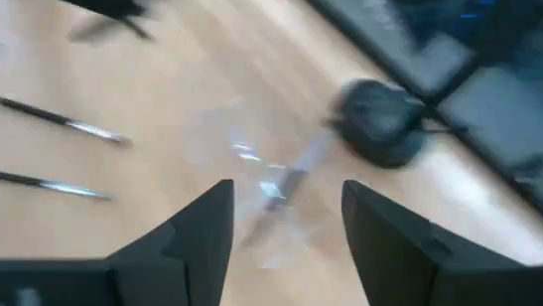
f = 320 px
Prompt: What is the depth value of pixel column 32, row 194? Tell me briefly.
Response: Pixel column 32, row 194 sits about 26.3 cm away.

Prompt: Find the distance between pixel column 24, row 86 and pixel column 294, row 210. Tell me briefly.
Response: approx 30.4 cm

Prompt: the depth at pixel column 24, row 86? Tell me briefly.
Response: Approximately 31.5 cm.

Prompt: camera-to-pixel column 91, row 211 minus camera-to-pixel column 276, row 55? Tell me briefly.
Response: Something like -19.3 cm.

